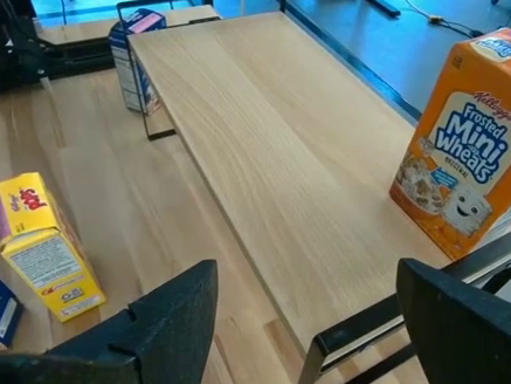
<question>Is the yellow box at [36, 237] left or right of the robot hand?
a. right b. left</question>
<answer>b.</answer>
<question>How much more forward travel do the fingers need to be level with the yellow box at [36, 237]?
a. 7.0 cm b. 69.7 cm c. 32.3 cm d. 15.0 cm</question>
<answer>d.</answer>
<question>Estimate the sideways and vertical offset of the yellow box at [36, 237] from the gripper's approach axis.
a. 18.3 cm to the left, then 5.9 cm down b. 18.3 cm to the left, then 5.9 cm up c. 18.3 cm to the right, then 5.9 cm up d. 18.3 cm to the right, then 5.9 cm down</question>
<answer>a.</answer>
